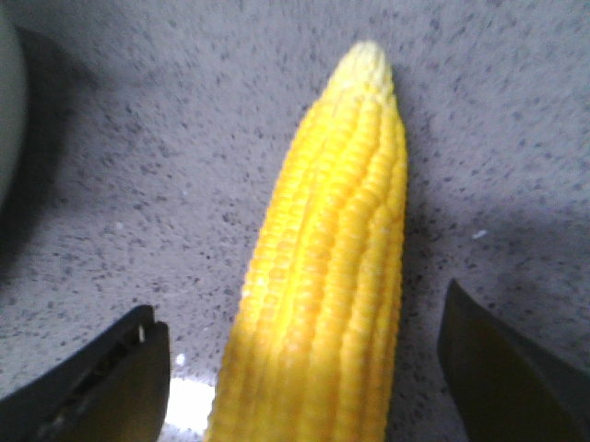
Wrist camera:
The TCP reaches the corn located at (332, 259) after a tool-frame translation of one centimetre right, one centimetre up and two centimetres forward.
